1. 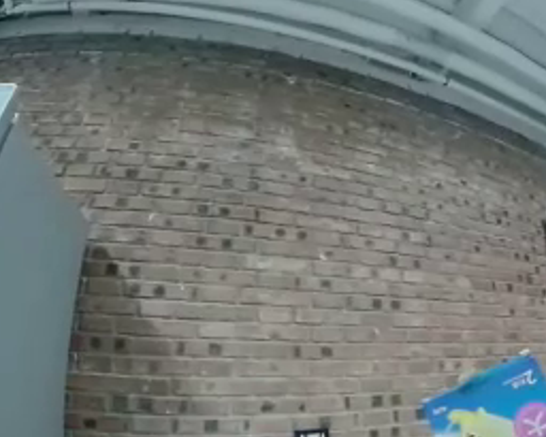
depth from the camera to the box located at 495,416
Around 6.0 inches.
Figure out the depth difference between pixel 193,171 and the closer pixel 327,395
11.5 inches more distance.
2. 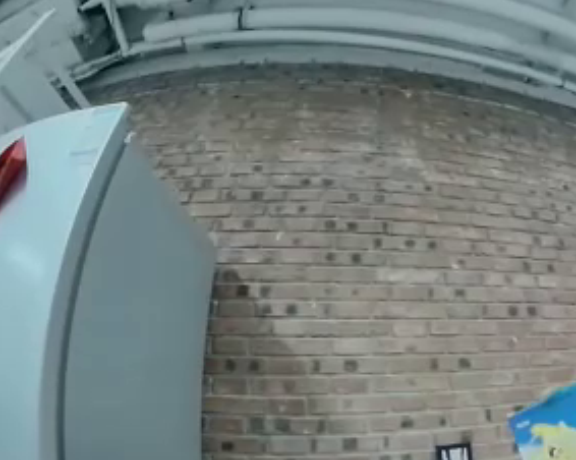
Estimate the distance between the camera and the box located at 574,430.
The box located at 574,430 sits about 4.3 inches away.
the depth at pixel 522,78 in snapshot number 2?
Maybe 51.5 inches.
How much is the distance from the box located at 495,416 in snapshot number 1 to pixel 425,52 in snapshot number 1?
It's about 66.9 inches.
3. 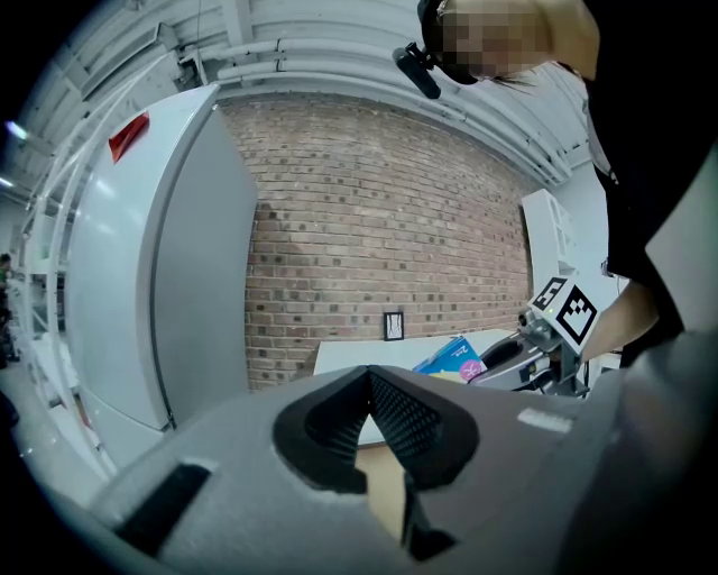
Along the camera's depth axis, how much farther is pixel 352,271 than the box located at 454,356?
25.9 inches more distance.
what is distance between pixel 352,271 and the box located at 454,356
~27.6 inches
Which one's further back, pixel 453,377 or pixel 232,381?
Pixel 232,381 lies farther out.
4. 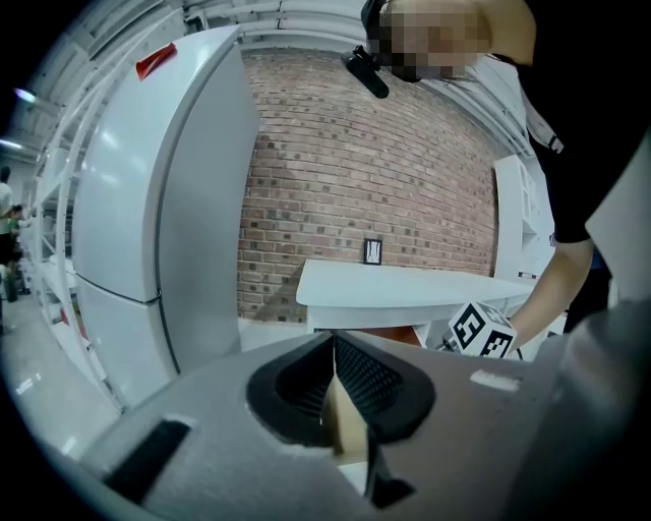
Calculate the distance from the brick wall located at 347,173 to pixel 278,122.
About 21.1 inches.
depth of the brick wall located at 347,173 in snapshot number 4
Somewhere near 32.3 inches.
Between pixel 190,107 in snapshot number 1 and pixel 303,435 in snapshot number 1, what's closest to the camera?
Pixel 303,435 in snapshot number 1 is closer to the camera.
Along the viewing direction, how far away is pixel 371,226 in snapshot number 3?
I'd say 35.0 inches.
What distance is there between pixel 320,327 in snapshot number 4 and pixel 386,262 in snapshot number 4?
The distance is about 28.0 inches.
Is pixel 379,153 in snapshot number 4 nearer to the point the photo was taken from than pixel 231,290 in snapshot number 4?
no
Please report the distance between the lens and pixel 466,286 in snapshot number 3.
39.5 inches or so.
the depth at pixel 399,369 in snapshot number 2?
Approximately 31.5 inches.
